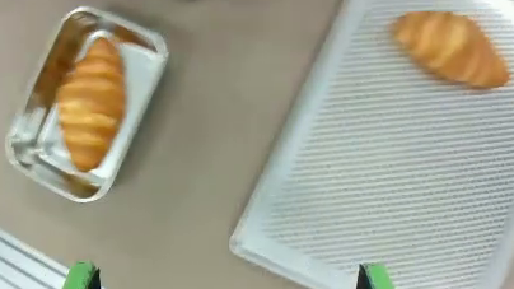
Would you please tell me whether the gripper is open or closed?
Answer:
The gripper is open, with its green-tipped fingers apart.
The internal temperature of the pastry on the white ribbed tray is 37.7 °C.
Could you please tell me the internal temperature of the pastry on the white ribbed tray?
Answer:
37.7 °C
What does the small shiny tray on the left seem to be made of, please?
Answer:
Shiny metal
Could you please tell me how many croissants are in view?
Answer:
Two croissants
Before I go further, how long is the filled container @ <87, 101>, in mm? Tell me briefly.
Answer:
Maybe 191 millimetres.
